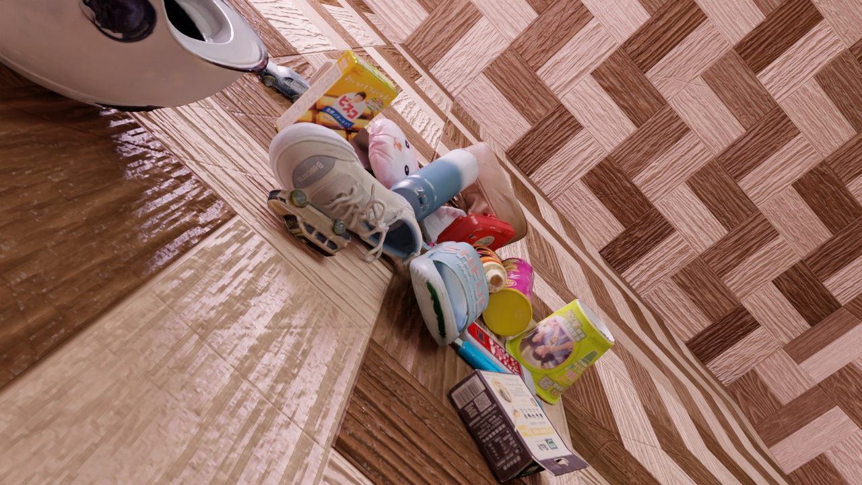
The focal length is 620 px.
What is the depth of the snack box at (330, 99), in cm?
79.2
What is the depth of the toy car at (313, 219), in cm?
60.8
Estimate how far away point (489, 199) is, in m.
1.113
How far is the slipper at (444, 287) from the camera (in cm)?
74.3
